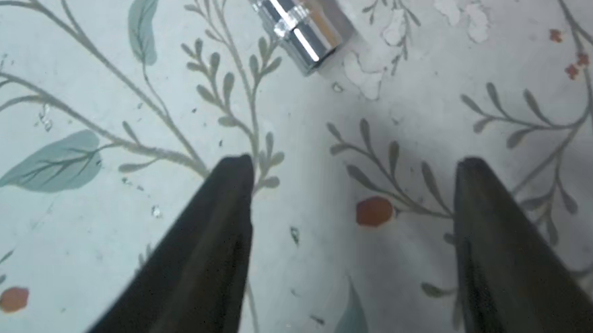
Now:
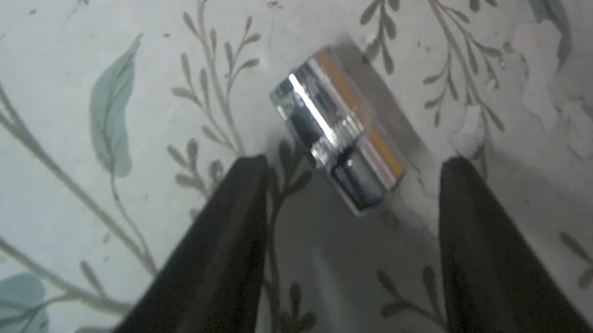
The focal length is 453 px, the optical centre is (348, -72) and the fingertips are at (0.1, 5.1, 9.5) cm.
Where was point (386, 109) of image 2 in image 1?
[333, 12]
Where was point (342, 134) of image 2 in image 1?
[294, 16]
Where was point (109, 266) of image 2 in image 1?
[141, 123]
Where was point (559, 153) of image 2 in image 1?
[461, 39]
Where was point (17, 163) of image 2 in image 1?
[80, 58]
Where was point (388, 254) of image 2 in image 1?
[335, 112]
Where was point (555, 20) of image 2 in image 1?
out of view
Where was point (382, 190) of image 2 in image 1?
[323, 54]
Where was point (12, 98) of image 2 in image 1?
[76, 16]
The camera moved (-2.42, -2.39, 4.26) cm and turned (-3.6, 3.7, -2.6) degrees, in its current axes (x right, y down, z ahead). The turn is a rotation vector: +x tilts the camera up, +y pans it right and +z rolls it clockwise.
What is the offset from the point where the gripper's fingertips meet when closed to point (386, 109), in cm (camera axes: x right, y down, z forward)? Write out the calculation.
Same point in image 1: (333, 12)
Lens distortion: small
With the camera's turn undone = (333, 12) rotated by (3.6, -3.7, 2.6) degrees = (301, -18)
Parallax in y = -18 - 109 = -127 px
Pixels from centre = -18 - (-72) = 54 px
Depth = (focal length * move down - pixels from centre * move ahead) / parallax = (453 * (-2.39) - 54 * 4.26) / (-127) = (-1082.67 - 230.04) / (-127) = -1312.71 / (-127) = 10.3 cm
Right of the camera ~ 0.9 cm
Down from the camera ~ 3.8 cm
Offset = (right, down, depth) - fingertips = (0.9, 3.8, 10.3) - (0.1, 5.1, 9.5) = (0.8, -1.3, 0.8) cm
Would closing now pinch that exact spot? maybe
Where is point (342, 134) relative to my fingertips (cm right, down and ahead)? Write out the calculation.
Same point in image 1: (294, 16)
Lens distortion: small
With the camera's turn undone = (294, 16) rotated by (3.6, -3.7, 2.6) degrees = (261, -16)
Parallax in y = -16 - 134 = -150 px
Pixels from centre = -16 - (-72) = 56 px
Depth = (focal length * move down - pixels from centre * move ahead) / parallax = (453 * (-2.39) - 56 * 4.26) / (-150) = (-1082.67 - 238.56) / (-150) = -1321.23 / (-150) = 8.8 cm
Right of the camera ~ -0.1 cm
Down from the camera ~ 3.7 cm
Offset = (right, down, depth) - fingertips = (-0.1, 3.7, 8.8) - (0.1, 5.1, 9.5) = (-0.2, -1.4, -0.7) cm
Would closing now pinch that exact spot? maybe
